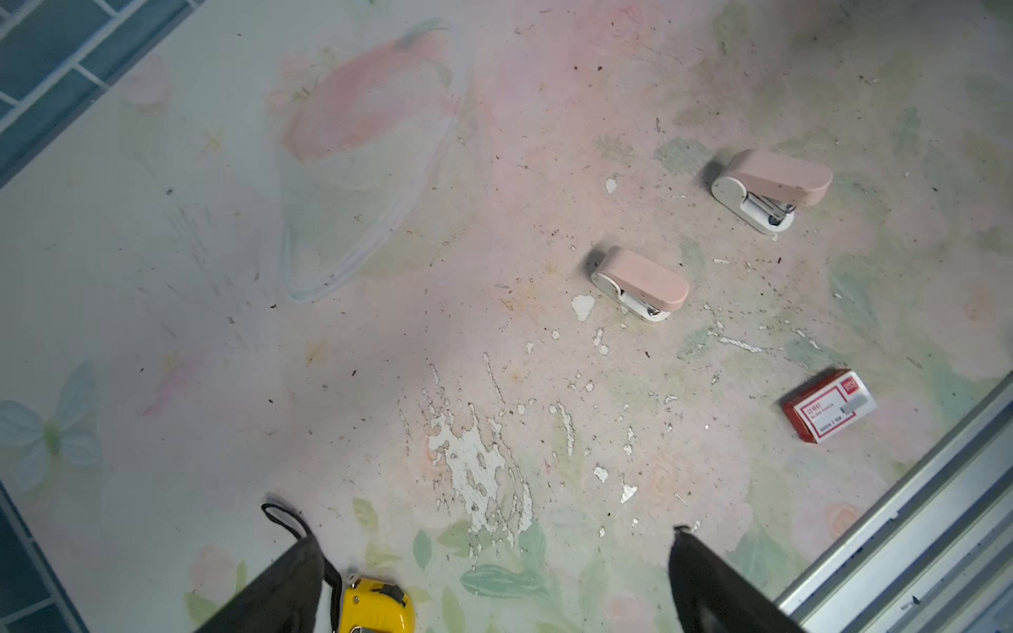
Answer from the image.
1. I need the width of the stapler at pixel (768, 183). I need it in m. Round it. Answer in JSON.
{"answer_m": 0.06}
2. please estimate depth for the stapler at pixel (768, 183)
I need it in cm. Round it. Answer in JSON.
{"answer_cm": 25}
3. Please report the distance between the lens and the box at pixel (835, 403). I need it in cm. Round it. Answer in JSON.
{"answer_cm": 26}
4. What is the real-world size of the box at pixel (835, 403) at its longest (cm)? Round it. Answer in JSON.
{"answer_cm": 6}
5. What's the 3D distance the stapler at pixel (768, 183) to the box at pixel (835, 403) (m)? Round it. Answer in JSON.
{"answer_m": 0.16}
